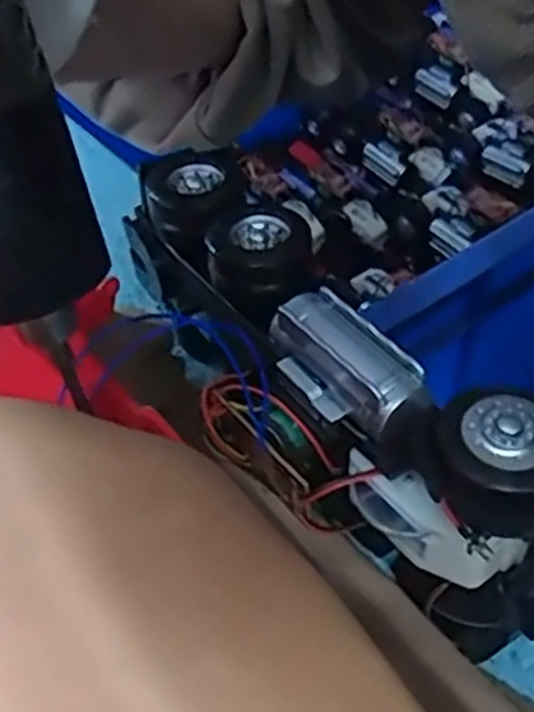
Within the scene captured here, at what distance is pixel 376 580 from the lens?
0.226 meters

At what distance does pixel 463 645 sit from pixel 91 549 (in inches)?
6.36

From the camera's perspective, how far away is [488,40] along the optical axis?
0.234 metres

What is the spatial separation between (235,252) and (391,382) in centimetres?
7.7

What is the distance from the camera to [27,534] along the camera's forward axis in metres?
0.103

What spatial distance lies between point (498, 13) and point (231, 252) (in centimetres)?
10.6

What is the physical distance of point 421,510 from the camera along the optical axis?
0.694 ft

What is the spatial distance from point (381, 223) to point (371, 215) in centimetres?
1.2

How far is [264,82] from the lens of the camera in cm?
32.2

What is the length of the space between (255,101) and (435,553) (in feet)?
0.641

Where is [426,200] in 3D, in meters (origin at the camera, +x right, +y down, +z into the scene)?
(0.134, -0.129, 0.675)

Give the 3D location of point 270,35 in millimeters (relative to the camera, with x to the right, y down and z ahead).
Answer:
(2, -118, 308)

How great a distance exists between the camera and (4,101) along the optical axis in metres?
0.142

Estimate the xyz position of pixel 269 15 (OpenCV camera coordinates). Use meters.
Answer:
(0.002, -0.123, 0.302)

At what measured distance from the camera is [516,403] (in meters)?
0.198

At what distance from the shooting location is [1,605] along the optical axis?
0.321 feet

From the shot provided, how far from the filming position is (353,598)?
8.75 inches
